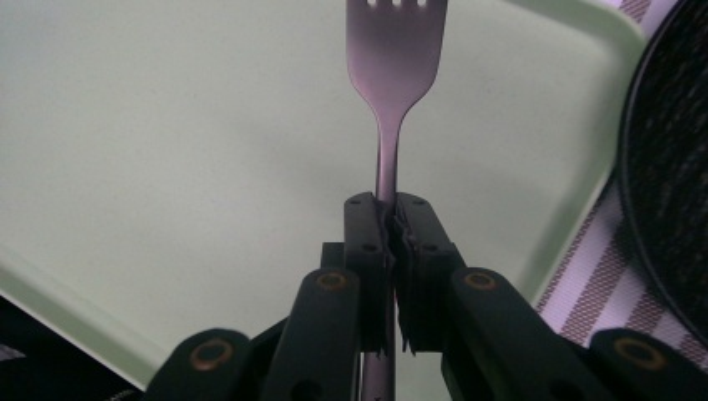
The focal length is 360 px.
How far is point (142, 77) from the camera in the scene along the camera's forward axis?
208 mm

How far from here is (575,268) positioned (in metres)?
0.17

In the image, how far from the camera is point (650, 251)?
14.6cm

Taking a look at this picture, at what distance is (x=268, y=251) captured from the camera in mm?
195

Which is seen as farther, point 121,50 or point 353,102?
point 121,50

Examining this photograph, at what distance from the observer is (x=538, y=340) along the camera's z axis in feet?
0.18

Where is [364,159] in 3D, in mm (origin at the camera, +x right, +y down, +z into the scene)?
(6, -21, 188)

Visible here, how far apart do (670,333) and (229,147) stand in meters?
0.23

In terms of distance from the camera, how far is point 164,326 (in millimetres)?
202

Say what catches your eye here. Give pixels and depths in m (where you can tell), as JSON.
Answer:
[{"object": "tray", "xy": [167, 151], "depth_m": 0.205}, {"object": "fork", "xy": [393, 76]}]

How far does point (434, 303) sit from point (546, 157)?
0.13 m

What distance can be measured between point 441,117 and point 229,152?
0.12 meters

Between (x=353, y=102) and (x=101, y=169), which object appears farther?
(x=101, y=169)

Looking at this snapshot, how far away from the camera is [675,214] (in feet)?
0.49

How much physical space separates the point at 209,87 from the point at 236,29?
3.5 centimetres

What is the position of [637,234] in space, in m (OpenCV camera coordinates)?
(0.115, 0.014, 0.147)

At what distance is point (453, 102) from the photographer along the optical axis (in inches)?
7.14

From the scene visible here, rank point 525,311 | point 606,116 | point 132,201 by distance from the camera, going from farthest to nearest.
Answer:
point 132,201 > point 606,116 > point 525,311
